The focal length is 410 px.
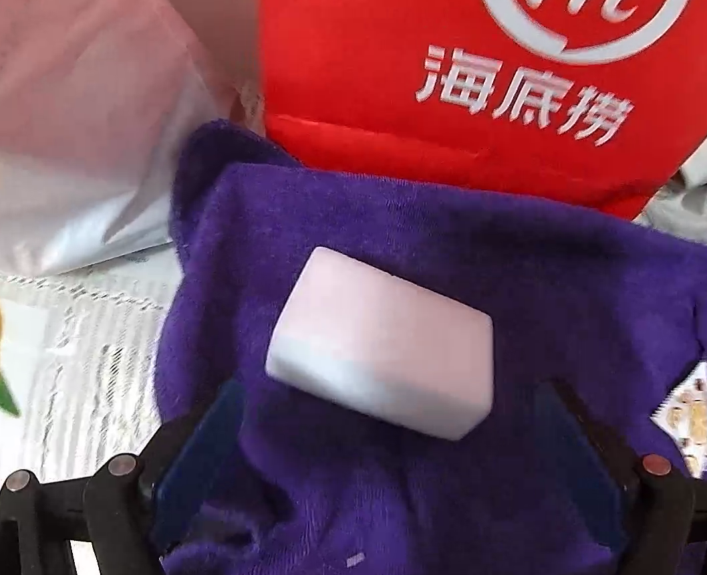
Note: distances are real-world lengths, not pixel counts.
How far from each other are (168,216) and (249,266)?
4.8cm

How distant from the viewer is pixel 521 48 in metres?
0.12

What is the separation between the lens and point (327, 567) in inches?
5.29

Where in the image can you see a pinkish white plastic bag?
(29, 72)

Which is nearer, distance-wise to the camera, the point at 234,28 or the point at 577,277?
the point at 234,28

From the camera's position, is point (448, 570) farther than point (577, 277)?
No

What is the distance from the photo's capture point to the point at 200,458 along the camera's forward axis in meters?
0.09

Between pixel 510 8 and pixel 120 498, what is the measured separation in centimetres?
17.6

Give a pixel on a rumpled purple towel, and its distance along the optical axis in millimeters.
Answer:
[396, 540], 142 millimeters

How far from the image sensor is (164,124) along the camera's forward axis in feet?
0.51

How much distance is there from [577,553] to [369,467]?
0.366 ft

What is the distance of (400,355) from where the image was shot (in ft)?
0.47

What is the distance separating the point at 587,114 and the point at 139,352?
0.746 ft

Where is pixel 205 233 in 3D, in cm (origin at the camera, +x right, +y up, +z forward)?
(-6.2, 2.2, 16.2)

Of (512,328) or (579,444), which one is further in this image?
(512,328)

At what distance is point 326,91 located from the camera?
158 mm

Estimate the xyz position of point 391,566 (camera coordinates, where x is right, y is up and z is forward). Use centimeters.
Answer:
(1.2, -11.2, 13.7)

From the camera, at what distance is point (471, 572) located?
0.454 ft

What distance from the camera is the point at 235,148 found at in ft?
0.57
